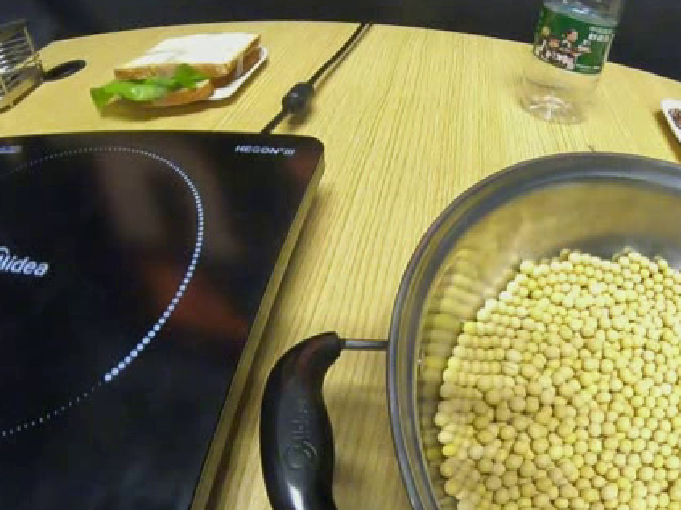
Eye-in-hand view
What's the camera's distance to the wooden counter at 383,152, in millimetres? Use a full sentence. Answer: The wooden counter at 383,152 is at a depth of 364 mm.
Distance between the wooden counter at 383,152 and the plate at 242,79 please
(in millimetres) Use a full sentence. Answer: The estimated distance from the plate at 242,79 to the wooden counter at 383,152 is 164 mm.
What's the distance to the plate at 242,79 from the camera position, in millimetres? Use a full sentence. Answer: The picture puts the plate at 242,79 at a depth of 432 mm.
Report the depth value at the pot at 667,425. (in millimetres) Use a full sentence. Answer: The z-distance from the camera to the pot at 667,425 is 191 mm.
Find the distance between the black induction cooktop at 44,361 and the camera. (in millimetres) Use a full sentence. Answer: The camera depth at the black induction cooktop at 44,361 is 177 mm.
I want to know how far the pot at 667,425 is from the black induction cooktop at 44,361. (in millimetres) Use a full sentence. Answer: The distance from the pot at 667,425 to the black induction cooktop at 44,361 is 270 mm.
